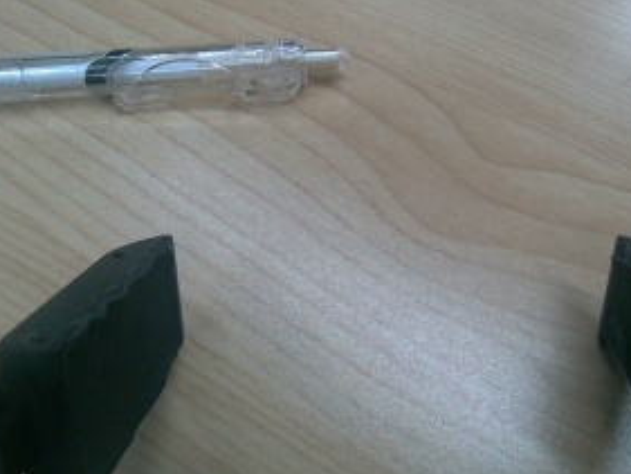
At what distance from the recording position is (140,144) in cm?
12.8

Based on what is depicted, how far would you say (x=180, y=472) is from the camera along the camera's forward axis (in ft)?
0.306

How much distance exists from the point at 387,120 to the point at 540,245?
0.162 ft

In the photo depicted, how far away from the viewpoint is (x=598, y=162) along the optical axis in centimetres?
11.6

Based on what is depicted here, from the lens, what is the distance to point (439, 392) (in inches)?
3.78

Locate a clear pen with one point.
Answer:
(151,73)

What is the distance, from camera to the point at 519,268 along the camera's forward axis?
0.106 meters

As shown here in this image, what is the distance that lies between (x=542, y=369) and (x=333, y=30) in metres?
0.107

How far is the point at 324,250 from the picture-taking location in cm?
11.1

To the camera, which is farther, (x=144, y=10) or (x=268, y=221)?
(x=144, y=10)

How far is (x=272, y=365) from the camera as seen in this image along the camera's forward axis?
0.331 feet

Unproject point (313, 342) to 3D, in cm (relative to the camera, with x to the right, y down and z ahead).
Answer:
(0.0, 2.2, 10.2)

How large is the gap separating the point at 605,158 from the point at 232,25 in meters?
0.110

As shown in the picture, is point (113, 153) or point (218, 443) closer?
point (218, 443)

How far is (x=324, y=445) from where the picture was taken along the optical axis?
9.3cm

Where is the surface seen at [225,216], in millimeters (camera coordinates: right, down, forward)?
(-21, -5, 117)

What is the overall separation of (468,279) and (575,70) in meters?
0.072
